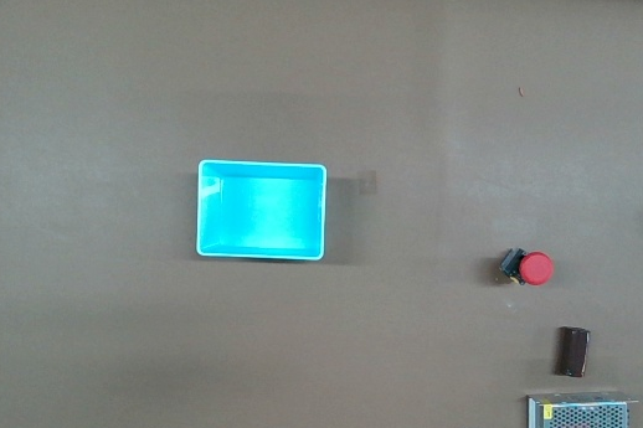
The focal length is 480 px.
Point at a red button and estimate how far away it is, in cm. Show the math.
Position in the image: (535, 264)
Edges: (520, 268), (553, 268)
Span in the image = 553 − 520 = 33 px
Actual span ≈ 3.8 cm
Distance = focal length × actual span / span in the image = 480 × 3.8 / 33 = 55.3 cm
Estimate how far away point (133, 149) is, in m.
0.60
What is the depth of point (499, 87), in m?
0.61
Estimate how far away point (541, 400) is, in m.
0.63
